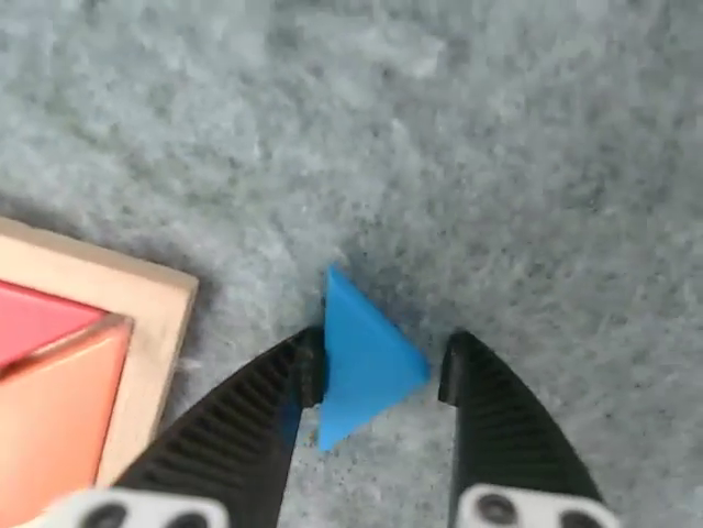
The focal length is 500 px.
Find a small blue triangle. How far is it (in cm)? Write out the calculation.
Location: (377, 367)
Edges: (328, 358), (428, 363)
Span in the image = √((428 - 328)² + (363 - 358)²) = 100 px
True span ≈ 2.3 cm
Depth = focal length · true span / span in the image = 500 · 2.3 / 100 = 11.5 cm
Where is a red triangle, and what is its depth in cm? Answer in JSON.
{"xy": [35, 319], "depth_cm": 10.5}
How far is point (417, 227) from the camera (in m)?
0.109
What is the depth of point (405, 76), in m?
0.099
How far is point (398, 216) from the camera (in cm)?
10.8
